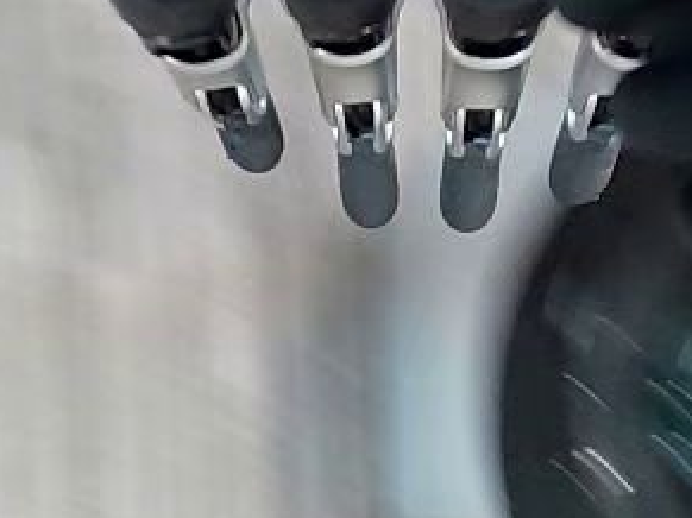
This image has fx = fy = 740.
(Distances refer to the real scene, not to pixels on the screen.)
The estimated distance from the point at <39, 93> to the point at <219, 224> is seventeen centimetres.
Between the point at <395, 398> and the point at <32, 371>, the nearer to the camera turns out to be the point at <32, 371>.
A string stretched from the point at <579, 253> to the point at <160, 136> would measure thirty-eight centimetres.
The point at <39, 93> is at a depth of sixty-four centimetres.
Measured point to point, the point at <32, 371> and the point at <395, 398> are thirty-five centimetres apart.
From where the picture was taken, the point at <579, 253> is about sixty-one centimetres away.
